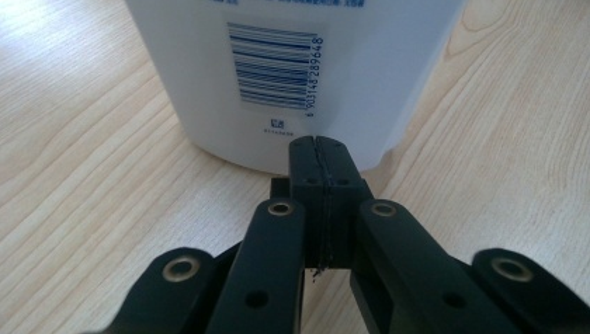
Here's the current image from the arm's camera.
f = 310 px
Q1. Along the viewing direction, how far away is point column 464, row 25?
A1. Roughly 0.185 meters from the viewpoint.

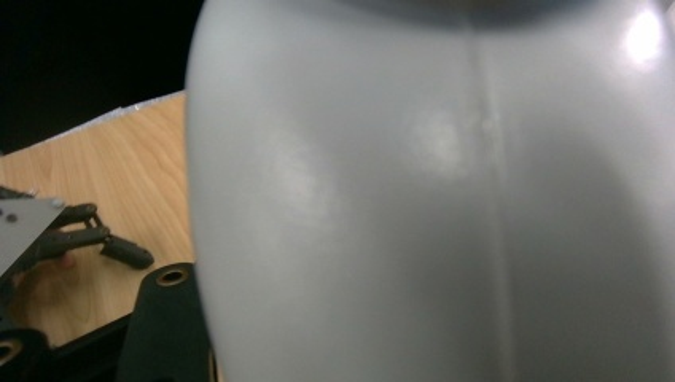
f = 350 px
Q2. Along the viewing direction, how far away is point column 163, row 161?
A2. Roughly 0.403 meters from the viewpoint.

